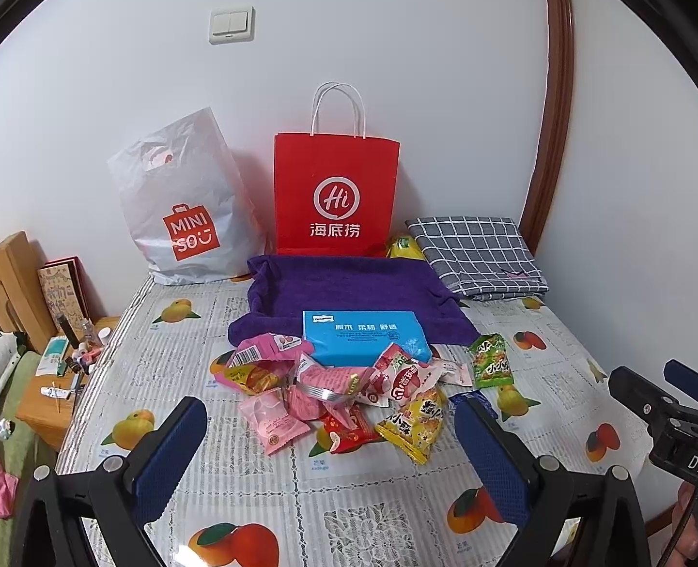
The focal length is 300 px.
I'd like to know the distance between point [376, 163] and point [138, 223]. Report lengths in centimeters. Roughly is fine. about 45 cm
So how far away from us is point [245, 430] in this picture? Report lengths in centimeters. Roughly is fine. about 28 cm
Compute the depth of point [376, 163] in camera coordinates. Report lengths in centimeters. Roughly is fine. about 51 cm
I wonder if point [540, 221] is further away from the camera than point [138, 223]. yes
what depth is point [413, 108] at
Report lengths in centimeters. Roughly is fine. about 56 cm
Point [139, 243] — depth? Report lengths in centimeters. Roughly is fine. about 46 cm
Less than 40 cm from the camera: is that where point [344, 199] is? no
Please estimate how far point [344, 199] lies from point [540, 221]. Report lengths in centimeters. Roughly is fine. about 59 cm
